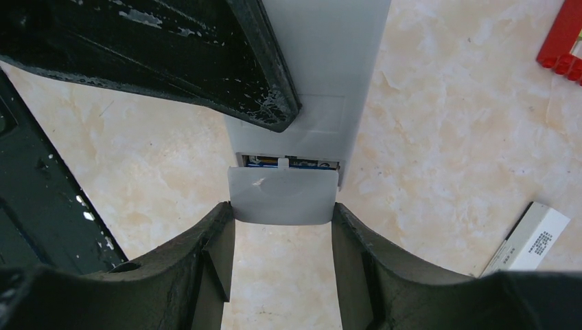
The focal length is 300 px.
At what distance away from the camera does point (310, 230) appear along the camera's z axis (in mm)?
306

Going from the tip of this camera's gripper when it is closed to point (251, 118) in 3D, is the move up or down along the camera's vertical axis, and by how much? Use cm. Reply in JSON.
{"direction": "up", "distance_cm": 3.6}

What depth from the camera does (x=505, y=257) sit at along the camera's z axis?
31.7 centimetres

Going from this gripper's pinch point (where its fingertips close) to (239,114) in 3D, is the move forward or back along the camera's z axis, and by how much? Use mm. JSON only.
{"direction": "back", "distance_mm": 53}

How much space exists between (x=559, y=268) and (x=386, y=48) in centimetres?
32.8

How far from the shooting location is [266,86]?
87 millimetres

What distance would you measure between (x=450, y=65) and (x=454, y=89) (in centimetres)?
2.4

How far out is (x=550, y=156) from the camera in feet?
1.041

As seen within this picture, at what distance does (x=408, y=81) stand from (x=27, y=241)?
0.392 m

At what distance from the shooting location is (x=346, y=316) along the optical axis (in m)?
0.103

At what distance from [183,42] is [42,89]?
26.9cm

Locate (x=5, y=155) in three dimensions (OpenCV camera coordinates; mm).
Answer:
(-256, -10, 263)

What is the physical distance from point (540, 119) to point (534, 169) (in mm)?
54

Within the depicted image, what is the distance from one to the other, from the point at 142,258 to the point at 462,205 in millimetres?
328

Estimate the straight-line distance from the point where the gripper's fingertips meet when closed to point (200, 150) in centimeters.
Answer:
16.0

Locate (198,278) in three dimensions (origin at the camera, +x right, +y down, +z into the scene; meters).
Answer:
(-0.025, 0.029, 0.078)

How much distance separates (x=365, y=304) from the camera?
0.251 feet

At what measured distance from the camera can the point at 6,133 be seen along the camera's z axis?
26.1 cm

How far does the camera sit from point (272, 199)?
0.135 meters

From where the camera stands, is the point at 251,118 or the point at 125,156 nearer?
the point at 251,118

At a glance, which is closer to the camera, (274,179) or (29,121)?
(274,179)

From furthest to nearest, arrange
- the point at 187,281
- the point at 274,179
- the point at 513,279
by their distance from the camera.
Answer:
the point at 274,179 > the point at 187,281 > the point at 513,279

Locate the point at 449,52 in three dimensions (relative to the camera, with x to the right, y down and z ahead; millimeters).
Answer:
(155, -112, 287)

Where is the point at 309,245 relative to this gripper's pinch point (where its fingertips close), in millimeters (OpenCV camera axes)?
(23, 61, 160)

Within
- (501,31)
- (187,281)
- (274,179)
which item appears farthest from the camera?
(501,31)

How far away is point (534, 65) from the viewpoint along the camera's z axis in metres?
0.298

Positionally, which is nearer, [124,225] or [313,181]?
[313,181]
